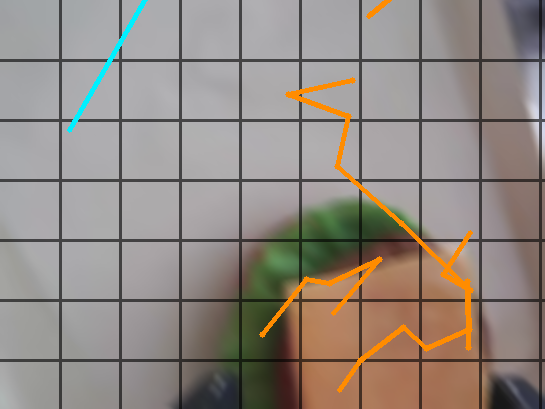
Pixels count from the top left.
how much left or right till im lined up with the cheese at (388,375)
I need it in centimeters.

For the cheese at (388,375): 0.8 cm right.

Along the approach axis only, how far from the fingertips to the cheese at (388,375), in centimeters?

About 8.3 cm along the axis.

